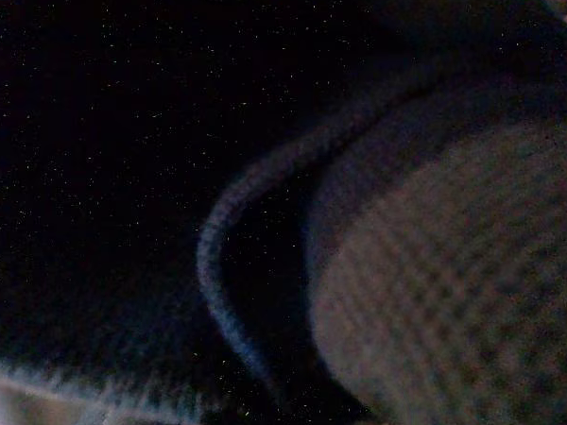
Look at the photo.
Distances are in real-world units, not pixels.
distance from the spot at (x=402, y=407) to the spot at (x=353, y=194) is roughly 3.0cm
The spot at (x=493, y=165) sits 4.7cm from the camera.
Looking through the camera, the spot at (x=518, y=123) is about 5.1cm away.
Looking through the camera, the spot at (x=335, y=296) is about 5.2cm away.
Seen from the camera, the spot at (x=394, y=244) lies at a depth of 4.7cm.
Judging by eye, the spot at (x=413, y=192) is 5.1cm from the camera.
